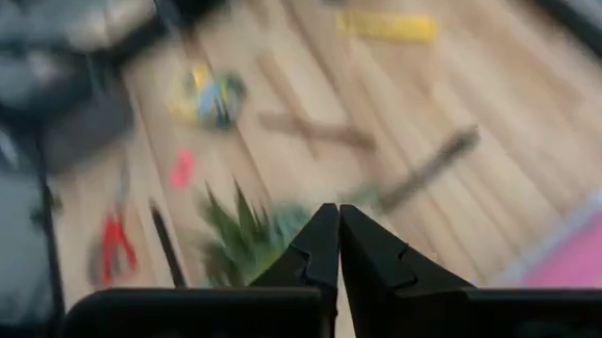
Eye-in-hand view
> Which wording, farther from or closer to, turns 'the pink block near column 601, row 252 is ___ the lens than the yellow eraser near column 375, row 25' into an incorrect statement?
farther from
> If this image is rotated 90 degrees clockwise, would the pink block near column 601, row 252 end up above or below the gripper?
below
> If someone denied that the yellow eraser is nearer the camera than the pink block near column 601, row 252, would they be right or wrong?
right
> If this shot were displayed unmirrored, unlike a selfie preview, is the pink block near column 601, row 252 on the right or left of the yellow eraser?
right
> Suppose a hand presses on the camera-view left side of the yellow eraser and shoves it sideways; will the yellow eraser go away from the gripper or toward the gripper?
away from the gripper
